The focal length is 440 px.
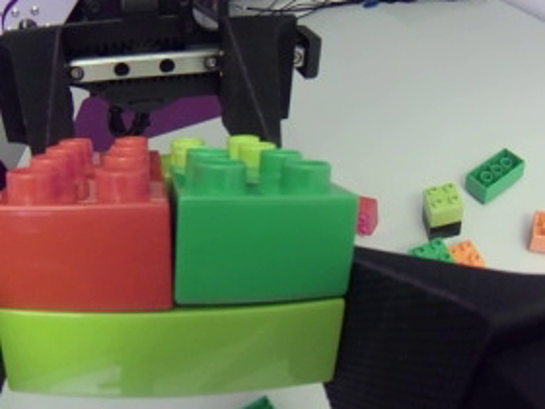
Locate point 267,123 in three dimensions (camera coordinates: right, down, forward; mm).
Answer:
(-1, -26, 143)

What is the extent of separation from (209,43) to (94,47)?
52 millimetres

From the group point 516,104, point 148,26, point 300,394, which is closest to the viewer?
point 148,26

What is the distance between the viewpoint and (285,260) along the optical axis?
3.26 inches

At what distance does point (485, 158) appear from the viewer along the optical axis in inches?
18.08

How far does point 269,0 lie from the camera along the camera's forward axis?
105.0 centimetres

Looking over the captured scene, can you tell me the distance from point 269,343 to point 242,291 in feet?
0.045

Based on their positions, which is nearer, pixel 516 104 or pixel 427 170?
pixel 427 170

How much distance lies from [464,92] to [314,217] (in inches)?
22.21

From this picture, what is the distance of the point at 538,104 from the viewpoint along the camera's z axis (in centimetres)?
50.0

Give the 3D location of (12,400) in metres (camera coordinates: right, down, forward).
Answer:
(-0.230, 0.200, 0.341)

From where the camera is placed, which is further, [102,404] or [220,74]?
[102,404]

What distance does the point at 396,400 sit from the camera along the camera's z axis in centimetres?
7.1

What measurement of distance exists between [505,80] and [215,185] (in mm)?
609

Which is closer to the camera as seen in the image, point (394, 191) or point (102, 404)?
point (102, 404)

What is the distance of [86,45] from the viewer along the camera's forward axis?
0.167m

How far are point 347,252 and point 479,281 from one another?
0.028 meters

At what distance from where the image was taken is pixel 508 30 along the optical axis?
655mm

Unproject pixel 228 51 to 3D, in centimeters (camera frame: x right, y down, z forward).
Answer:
(-1.6, -6.0, 16.7)

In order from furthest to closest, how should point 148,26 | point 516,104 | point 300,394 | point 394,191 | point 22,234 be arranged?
1. point 516,104
2. point 394,191
3. point 300,394
4. point 148,26
5. point 22,234

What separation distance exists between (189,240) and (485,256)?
1.195 feet

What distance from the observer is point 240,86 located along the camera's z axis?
6.23 inches

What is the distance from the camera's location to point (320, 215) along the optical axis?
3.24 inches
